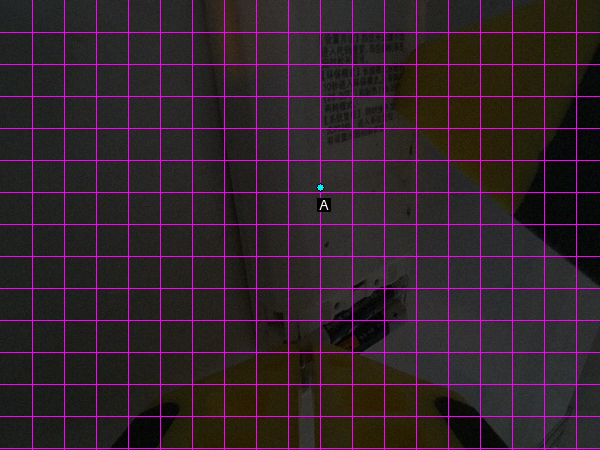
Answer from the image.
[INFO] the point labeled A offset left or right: right: 0.1 inches
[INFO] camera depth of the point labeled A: 3.1 inches
